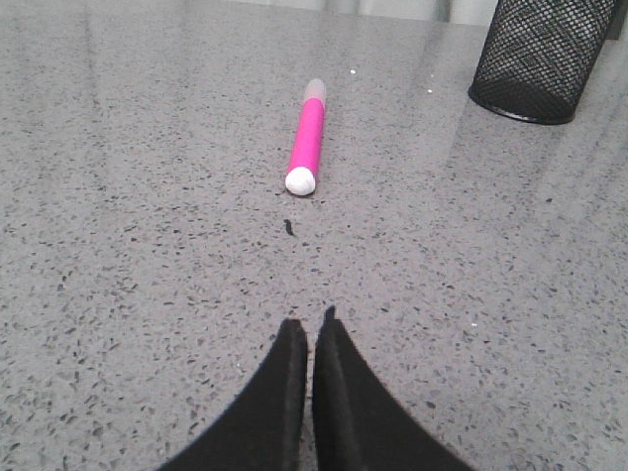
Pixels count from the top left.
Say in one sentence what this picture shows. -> A bright pink stick-like object with pale ends, resembling a marker, lies on a speckled grey surface in front of a dark gripper, with a black mesh container in the upper right corner.
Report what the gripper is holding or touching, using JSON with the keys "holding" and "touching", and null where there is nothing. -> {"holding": null, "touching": null}
Is the camera more than 100 millimetres away from point [563, 363]? Yes or no? -> Yes.
Taking depth into account, what's the distance between point [18, 297] and point [206, 297]? Roughly is fine. -> The distance is about 64 millimetres.
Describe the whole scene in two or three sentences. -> The camera looks across a speckled grey, granite-like surface, with the dark tips of a gripper reaching in from the bottom edge. A pink, pen-shaped object with pale ends lies ahead of the gripper. A black mesh container stands at the upper right, partly cut off by the edge of the photo.
Say which is more distant from the camera: point [206, 297] or the bin seen at [546, 55]. -> The bin seen at [546, 55] is further.
